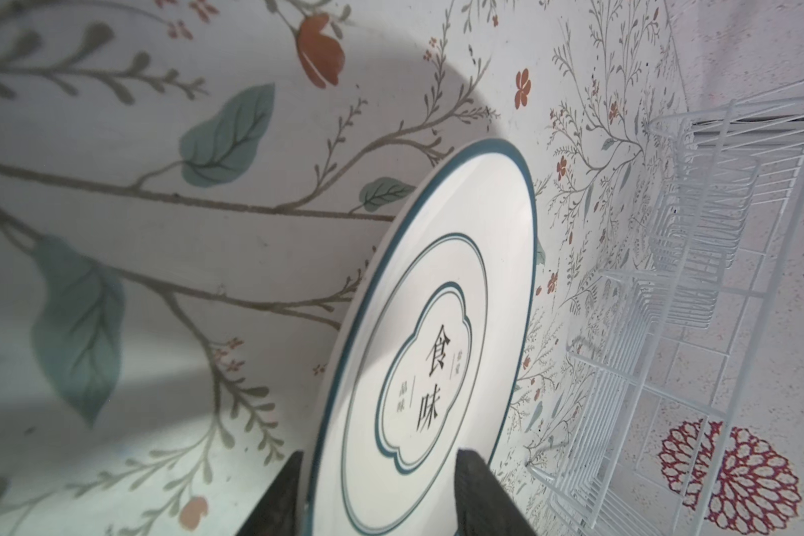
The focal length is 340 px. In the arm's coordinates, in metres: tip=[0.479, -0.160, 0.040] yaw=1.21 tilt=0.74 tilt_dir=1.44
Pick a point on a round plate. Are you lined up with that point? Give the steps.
Round plate: at (425, 360)
Going straight down, the gripper lands at: (309, 401)
Offset right in the image ≈ 0.050 m
Offset up in the image ≈ 0.002 m
Image right, in the arm's axes = (cos(yaw), sin(yaw)) = (cos(1.21), sin(1.21)) = (0.353, 0.936)
Image up, in the arm's axes = (-sin(yaw), cos(yaw)) = (-0.936, 0.353)
Move = offset right × image right + offset up × image up = 0.050 × (0.353, 0.936) + 0.002 × (-0.936, 0.353) = (0.016, 0.048) m
Goal = tip + move = (0.479, -0.160) + (0.016, 0.048) = (0.495, -0.112) m
Length of the move = √(0.016² + 0.048²) = 0.051 m
Lined up (within 0.02 m)? 0.051 ≥ 0.02, so no
